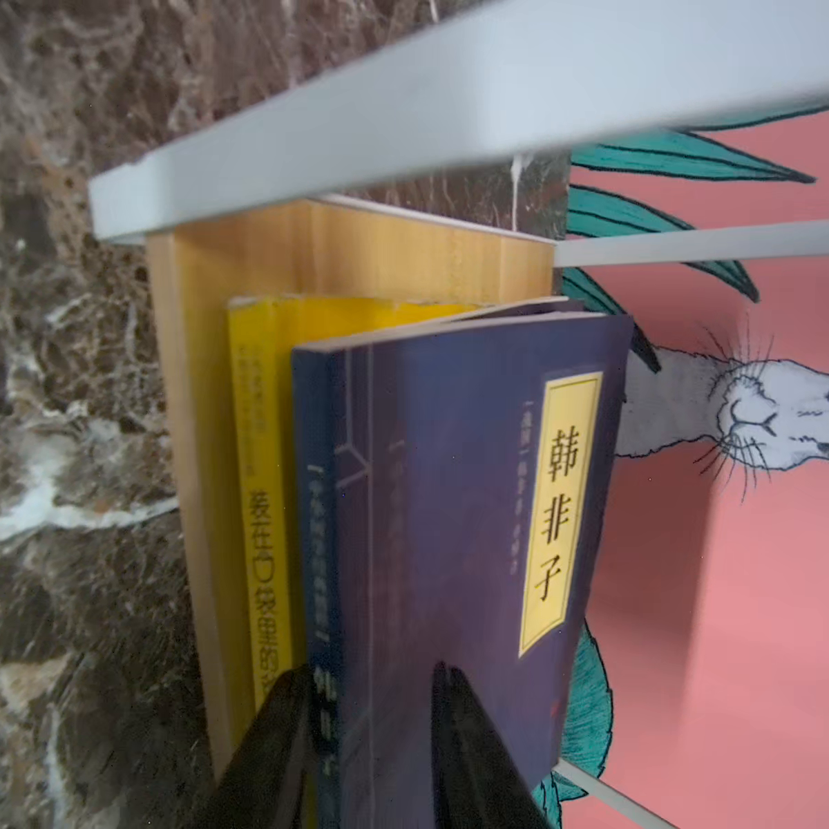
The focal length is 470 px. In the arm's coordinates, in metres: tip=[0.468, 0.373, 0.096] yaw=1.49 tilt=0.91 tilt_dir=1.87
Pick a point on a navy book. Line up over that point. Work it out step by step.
Navy book: pixel (463, 503)
Spot straight below the gripper: (362, 696)
Error right in the picture: about 0.034 m
Error up in the picture: about 0.030 m
Picture right, in the arm's axes = (cos(yaw), sin(yaw)) = (cos(1.49), sin(1.49)) = (0.081, 0.997)
Picture up, in the arm's axes = (-sin(yaw), cos(yaw)) = (-0.997, 0.081)
Move = error right * picture right + error up * picture up = 0.034 * (0.081, 0.997) + 0.030 * (-0.997, 0.081) = (-0.027, 0.036) m
New position = tip + move = (0.468, 0.373) + (-0.027, 0.036) = (0.441, 0.409) m
Distance to move = sqrt((-0.027)^2 + 0.036^2) = 0.045 m
Lined up already (within 0.02 m)? 0.045 >= 0.02, so no
